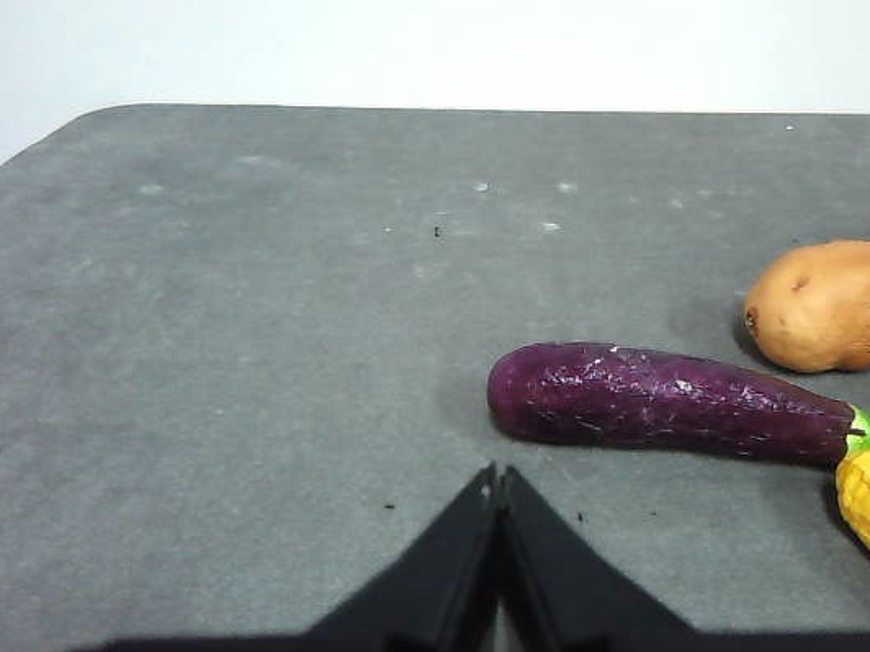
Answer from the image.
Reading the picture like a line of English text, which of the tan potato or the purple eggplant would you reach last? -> the tan potato
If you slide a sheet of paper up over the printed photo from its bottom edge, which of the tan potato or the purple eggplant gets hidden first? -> the purple eggplant
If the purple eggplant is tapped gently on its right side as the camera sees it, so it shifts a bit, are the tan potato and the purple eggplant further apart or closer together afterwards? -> further apart
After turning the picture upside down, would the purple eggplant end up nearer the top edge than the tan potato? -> yes
